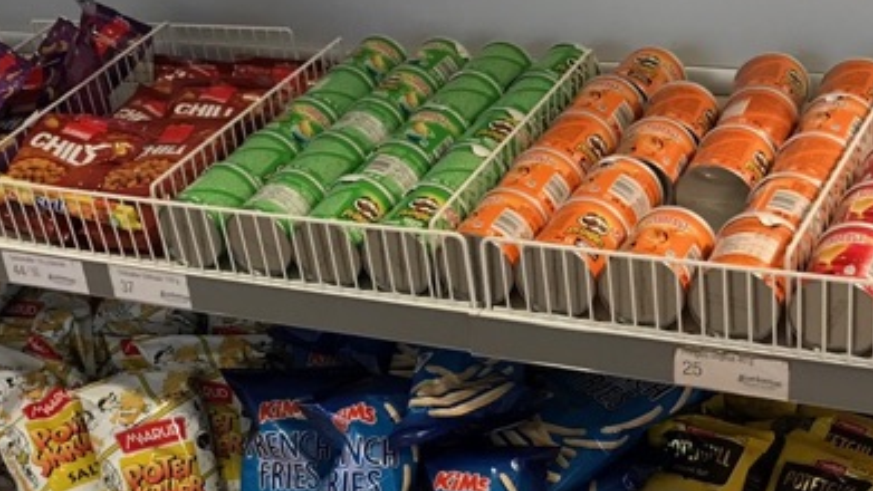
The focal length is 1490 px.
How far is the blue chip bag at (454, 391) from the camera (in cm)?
191.6
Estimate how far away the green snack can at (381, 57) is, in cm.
219.5
